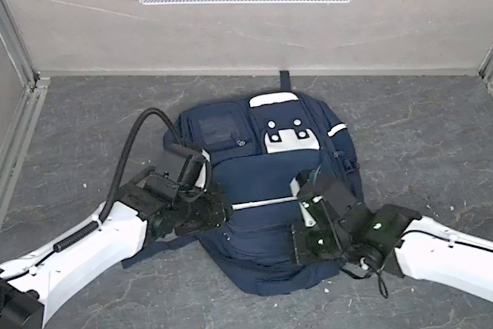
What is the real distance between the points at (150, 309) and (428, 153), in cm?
68.1
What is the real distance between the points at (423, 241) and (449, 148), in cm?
59.1
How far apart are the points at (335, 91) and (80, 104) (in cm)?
63.0
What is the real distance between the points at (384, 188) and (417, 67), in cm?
40.2
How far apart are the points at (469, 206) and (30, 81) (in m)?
1.089
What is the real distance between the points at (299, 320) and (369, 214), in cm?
29.6
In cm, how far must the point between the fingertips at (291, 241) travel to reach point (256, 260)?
7.1
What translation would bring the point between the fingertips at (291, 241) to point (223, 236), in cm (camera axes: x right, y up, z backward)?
-12.1, 0.5, -1.1
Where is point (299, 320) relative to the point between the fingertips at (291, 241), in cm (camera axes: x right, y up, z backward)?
1.4, -13.7, 0.7
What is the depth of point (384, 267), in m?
0.615
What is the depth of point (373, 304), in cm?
86.8
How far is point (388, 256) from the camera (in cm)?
59.3
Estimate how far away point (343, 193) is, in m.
0.663
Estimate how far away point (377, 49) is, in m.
1.221
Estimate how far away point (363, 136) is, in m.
1.107
